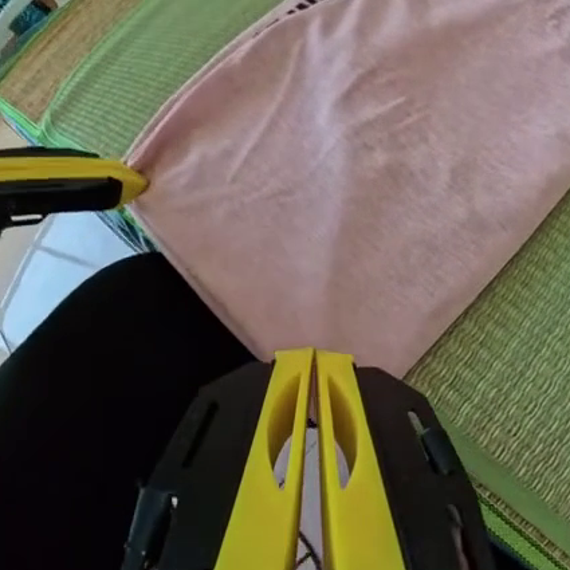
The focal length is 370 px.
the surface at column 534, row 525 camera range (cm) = 19.7
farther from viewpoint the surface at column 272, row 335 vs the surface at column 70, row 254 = surface at column 70, row 254
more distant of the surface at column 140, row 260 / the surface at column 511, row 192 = surface at column 140, row 260
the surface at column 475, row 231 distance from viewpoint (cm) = 29.5
